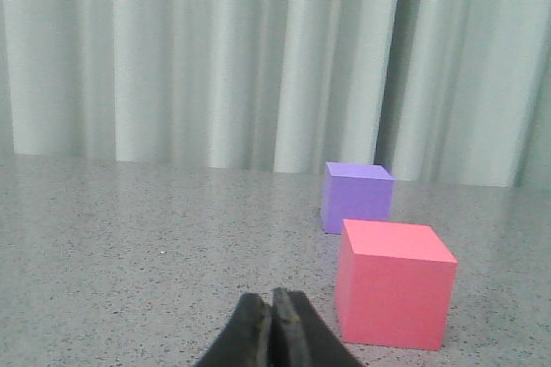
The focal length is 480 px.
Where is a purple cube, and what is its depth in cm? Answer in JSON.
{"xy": [358, 189], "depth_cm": 46.5}
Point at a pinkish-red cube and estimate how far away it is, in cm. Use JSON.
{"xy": [395, 266], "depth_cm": 28.1}
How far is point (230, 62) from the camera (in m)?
0.659
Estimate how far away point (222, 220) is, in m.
0.494
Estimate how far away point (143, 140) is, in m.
0.702
